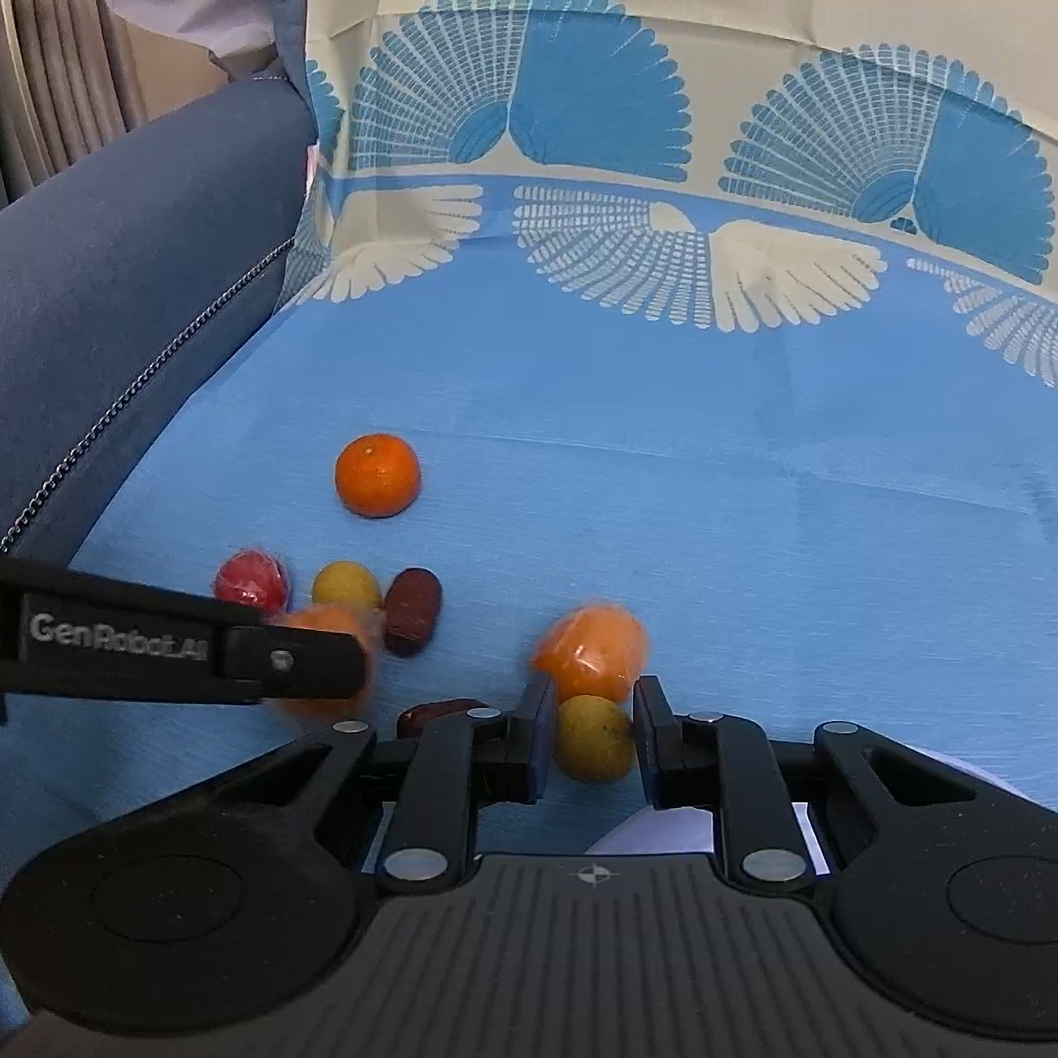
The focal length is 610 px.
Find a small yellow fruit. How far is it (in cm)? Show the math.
Pixel: (594, 737)
Endpoints: (593, 782), (596, 695)
Apparent size = sqrt((596 - 593)^2 + (782 - 695)^2) = 87 px
Physical size: about 2.1 cm
Distance = focal length * physical size / apparent size = 610 * 2.1 / 87 = 14.7 cm
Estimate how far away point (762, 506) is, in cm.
25.3
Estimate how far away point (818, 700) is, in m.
0.200
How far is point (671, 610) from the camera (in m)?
0.223
